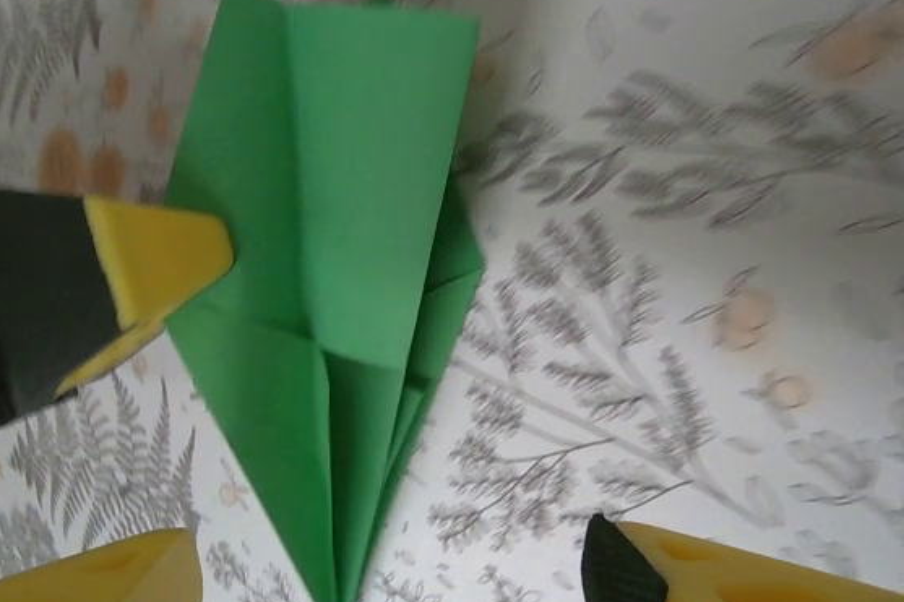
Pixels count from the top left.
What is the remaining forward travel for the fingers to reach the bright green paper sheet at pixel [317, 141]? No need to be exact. 12 cm.
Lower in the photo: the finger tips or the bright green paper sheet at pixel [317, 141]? The finger tips.
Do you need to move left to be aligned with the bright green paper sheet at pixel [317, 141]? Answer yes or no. Yes.
